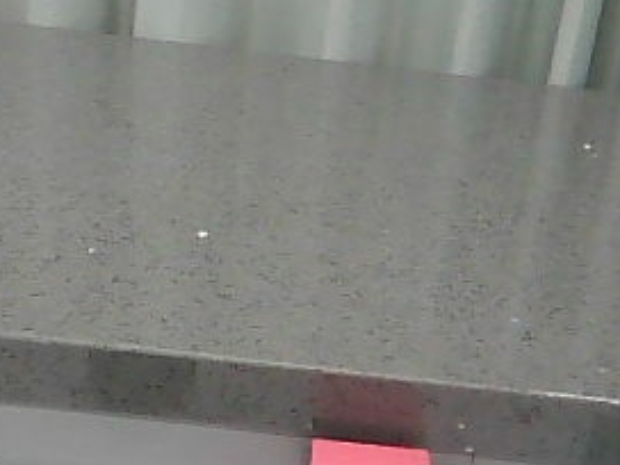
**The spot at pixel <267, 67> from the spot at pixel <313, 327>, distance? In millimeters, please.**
It's about 532 mm.

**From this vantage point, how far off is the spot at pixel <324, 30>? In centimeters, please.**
It's about 115 cm away.

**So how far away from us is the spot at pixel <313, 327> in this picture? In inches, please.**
About 24 in from the camera.

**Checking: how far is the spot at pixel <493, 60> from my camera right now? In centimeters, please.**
117 cm or so.

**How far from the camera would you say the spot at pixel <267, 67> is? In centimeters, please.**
109 cm.

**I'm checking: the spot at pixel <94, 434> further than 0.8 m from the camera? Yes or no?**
No

